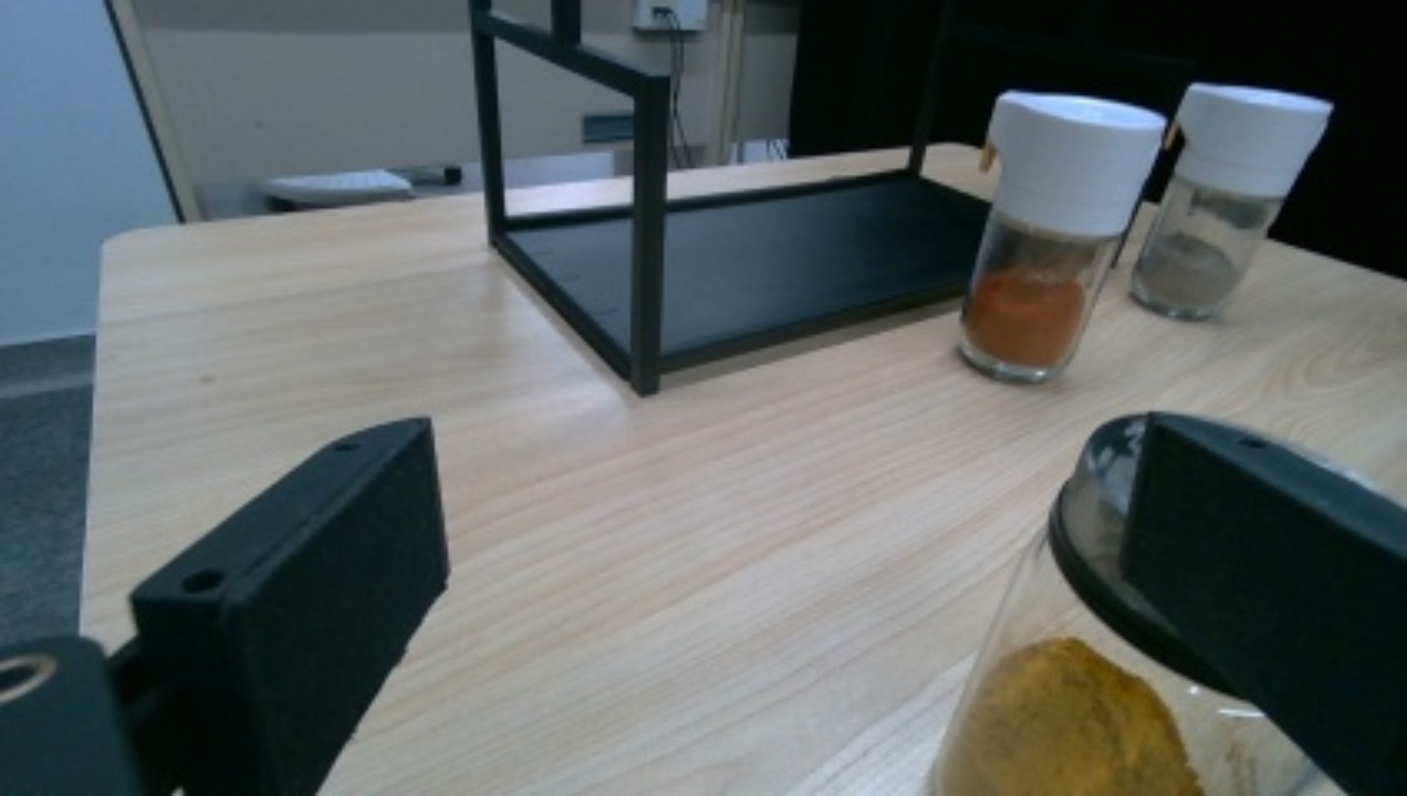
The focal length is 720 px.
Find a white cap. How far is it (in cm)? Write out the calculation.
Location: (1076, 140)
Edges: (995, 148), (1145, 178)
Apparent size = sqrt((1145 - 995)**2 + (178 - 148)**2) = 153 px
True size ~ 6.8 cm
Distance = focal length * true size / apparent size = 720 * 6.8 / 153 = 32.0 cm
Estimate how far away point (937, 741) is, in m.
0.202
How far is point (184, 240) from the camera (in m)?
0.462
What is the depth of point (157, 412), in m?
0.307
